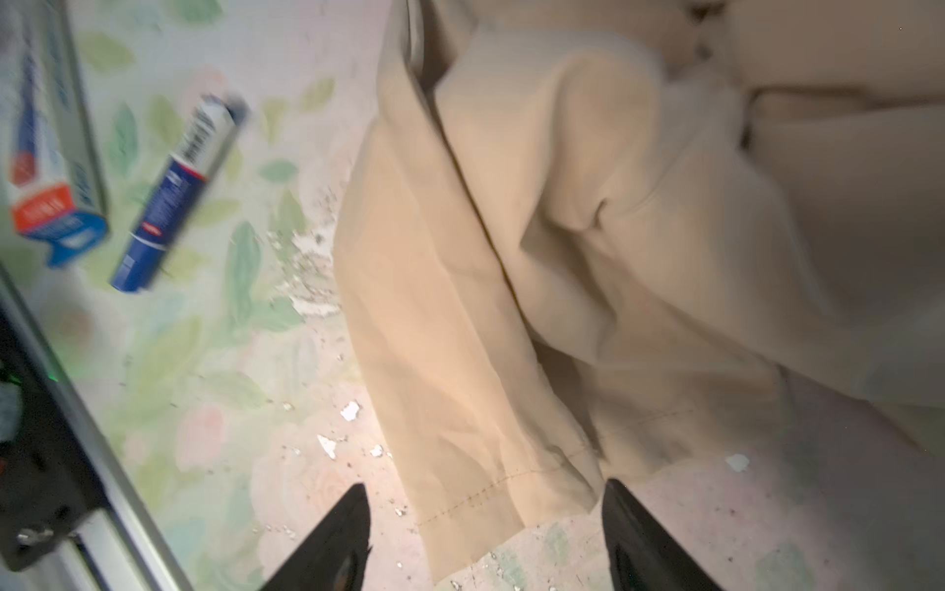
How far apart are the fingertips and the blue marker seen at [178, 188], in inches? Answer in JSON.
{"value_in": 9.9}
